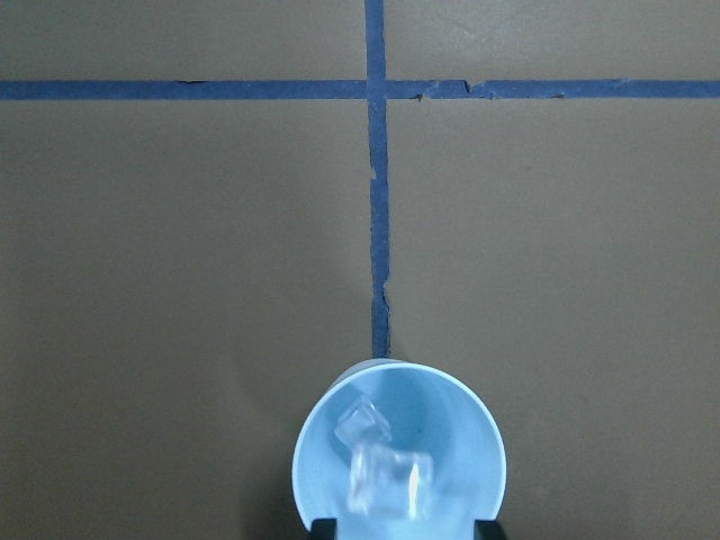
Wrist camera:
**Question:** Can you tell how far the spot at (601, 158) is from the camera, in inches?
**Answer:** It's about 11.0 inches away.

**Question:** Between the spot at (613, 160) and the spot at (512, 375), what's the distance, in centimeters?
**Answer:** 12.7 centimeters or so.

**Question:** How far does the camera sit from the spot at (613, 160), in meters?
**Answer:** I'd say 0.279 meters.

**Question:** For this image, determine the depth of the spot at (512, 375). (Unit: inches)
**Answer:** Estimated at 10.7 inches.

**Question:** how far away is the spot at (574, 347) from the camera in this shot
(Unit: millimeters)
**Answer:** Its depth is about 275 millimeters.

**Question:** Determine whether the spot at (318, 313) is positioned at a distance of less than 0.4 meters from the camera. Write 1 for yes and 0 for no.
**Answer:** 1

